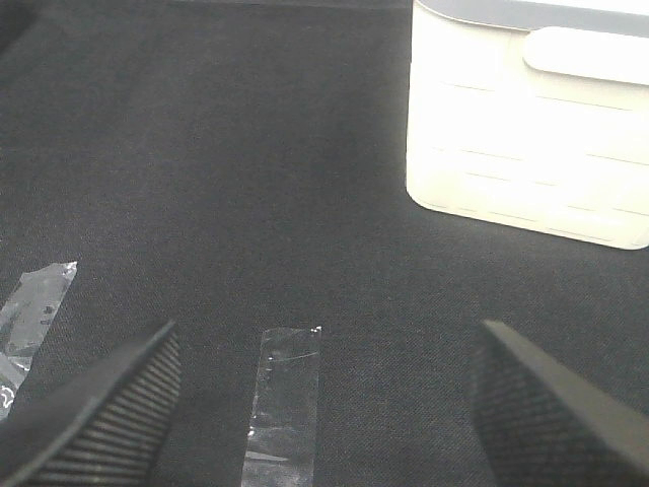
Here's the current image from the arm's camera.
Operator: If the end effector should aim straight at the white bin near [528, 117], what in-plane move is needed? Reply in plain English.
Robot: Go 5.7 inches right and 0.7 inches up.
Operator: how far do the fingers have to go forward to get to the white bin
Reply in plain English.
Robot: 9.8 inches or so.
